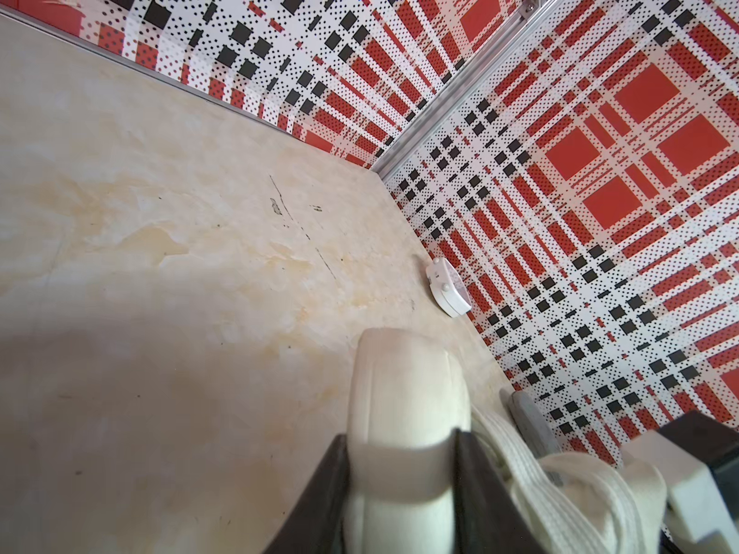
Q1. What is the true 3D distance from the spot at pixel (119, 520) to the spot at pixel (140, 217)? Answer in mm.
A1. 177

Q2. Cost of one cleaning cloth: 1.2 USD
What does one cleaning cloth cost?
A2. One cleaning cloth costs 1.2 USD.

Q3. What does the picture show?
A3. A cream, rounded object is seen near dark gripper fingers over a stained, pale surface, with red, black and white plaid panels behind.

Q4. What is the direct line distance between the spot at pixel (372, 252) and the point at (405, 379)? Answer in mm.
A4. 396

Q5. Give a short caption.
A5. A gripper camera's view of a pale surface beside plaid panels.

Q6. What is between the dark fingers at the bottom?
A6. A cream, rounded object

